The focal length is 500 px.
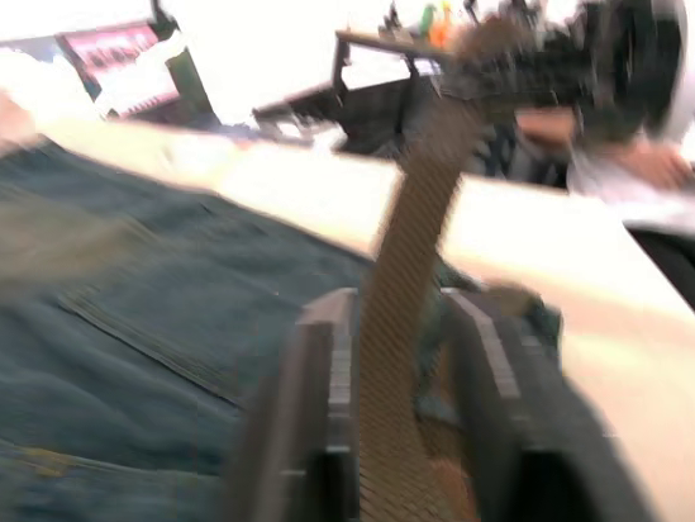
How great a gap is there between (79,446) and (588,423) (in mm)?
193

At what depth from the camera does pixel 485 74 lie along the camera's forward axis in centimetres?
16.9

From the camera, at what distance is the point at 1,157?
17.35 inches

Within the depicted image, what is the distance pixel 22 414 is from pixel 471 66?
8.61 inches

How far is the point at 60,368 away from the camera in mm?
227

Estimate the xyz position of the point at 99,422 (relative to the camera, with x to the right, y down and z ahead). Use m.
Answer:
(-0.102, 0.066, 0.204)

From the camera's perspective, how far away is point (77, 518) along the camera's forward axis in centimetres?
16.7

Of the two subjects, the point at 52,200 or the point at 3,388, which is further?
the point at 52,200

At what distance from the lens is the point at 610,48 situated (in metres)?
0.193

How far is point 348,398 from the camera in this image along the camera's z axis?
67 mm

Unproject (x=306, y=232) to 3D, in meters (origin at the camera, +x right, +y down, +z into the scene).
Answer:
(-0.032, -0.022, 0.394)

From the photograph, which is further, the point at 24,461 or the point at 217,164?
the point at 217,164

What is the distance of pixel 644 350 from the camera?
326 mm

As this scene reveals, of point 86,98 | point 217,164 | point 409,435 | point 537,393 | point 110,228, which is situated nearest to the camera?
point 537,393

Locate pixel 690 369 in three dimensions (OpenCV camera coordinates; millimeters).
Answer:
(222, 70, 314)

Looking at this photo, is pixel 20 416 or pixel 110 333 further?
pixel 110 333

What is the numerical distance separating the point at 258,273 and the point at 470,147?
0.213m

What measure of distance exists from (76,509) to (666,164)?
1.203 meters

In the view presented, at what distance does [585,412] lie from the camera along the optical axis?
0.064 m

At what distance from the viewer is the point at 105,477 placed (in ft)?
0.594

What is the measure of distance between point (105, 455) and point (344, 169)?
1.375ft

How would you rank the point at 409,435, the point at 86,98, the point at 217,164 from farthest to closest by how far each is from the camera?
the point at 86,98
the point at 217,164
the point at 409,435
